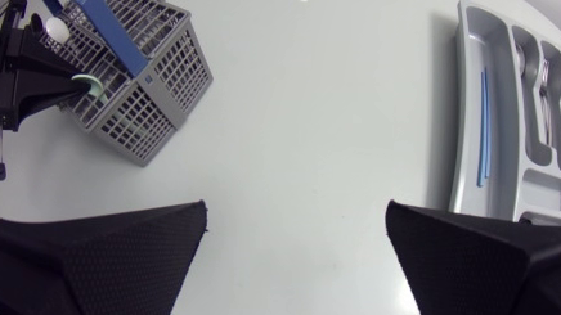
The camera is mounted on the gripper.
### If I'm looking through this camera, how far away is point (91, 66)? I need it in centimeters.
around 23.8 cm

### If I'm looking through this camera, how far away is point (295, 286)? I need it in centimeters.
around 27.7 cm

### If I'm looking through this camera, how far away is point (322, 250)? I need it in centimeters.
around 28.7 cm

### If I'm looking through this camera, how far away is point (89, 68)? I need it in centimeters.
around 23.7 cm

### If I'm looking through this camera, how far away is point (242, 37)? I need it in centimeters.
around 38.1 cm

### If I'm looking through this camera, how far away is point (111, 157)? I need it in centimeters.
around 33.5 cm

